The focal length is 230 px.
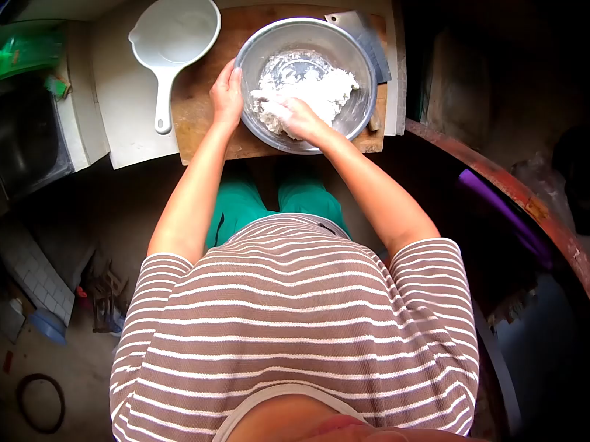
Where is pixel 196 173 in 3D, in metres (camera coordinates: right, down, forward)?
(-0.151, -0.075, 0.326)

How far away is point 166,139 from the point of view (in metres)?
0.474

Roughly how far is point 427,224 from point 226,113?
0.367 meters

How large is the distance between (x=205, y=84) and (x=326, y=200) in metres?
0.431

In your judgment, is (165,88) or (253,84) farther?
(253,84)

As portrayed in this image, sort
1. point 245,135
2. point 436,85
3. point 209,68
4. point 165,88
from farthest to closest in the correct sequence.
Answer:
point 436,85, point 245,135, point 209,68, point 165,88

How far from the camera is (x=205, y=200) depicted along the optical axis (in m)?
0.338

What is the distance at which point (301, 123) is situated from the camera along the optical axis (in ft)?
1.107

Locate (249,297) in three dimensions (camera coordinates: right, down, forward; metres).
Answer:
(-0.043, 0.074, 0.209)

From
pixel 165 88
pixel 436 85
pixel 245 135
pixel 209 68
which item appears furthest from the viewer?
pixel 436 85

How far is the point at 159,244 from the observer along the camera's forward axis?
28.3cm

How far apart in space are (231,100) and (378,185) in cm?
27.6

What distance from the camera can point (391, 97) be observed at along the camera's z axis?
1.645ft

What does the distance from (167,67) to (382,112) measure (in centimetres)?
48.5

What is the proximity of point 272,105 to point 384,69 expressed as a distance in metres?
0.314

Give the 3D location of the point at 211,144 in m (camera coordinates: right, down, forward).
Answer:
(-0.132, -0.126, 0.337)

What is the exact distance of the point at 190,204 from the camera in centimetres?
31.5

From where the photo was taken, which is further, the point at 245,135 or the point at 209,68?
the point at 245,135

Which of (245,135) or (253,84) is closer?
(253,84)

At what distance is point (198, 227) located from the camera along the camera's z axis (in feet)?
1.078

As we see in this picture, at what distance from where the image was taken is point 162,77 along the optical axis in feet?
0.985

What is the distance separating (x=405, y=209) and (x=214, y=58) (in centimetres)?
47.1

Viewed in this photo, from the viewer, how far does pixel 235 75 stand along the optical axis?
0.343m
